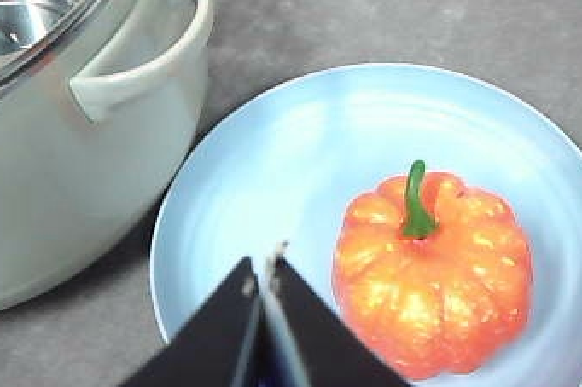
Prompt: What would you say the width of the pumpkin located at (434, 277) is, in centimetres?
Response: About 7.3 cm, judging by the image.

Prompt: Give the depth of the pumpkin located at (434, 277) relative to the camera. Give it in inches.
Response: It's roughly 11.2 in from the lens.

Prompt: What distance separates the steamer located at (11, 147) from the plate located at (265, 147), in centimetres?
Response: roughly 14.6 cm

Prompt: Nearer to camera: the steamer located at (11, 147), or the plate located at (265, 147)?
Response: Pretty sure it's the steamer.

